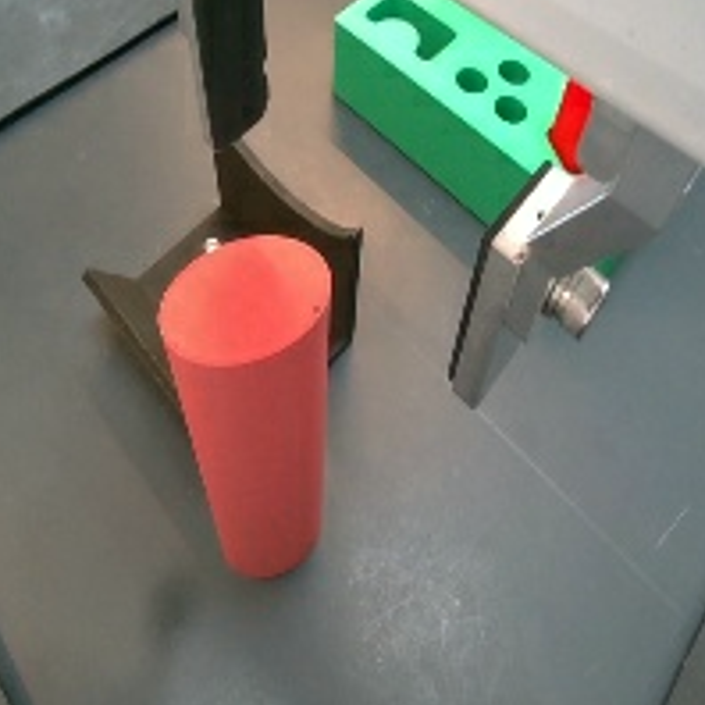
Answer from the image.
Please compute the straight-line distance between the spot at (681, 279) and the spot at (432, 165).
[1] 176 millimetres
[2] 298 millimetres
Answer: 1
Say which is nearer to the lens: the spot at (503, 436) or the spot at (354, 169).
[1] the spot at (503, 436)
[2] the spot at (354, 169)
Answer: 1
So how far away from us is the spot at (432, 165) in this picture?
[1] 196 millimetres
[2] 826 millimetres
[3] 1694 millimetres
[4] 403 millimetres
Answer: 4
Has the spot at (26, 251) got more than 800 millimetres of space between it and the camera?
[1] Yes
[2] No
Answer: 2
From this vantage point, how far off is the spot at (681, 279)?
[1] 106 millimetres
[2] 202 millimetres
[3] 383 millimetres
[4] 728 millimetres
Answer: 3
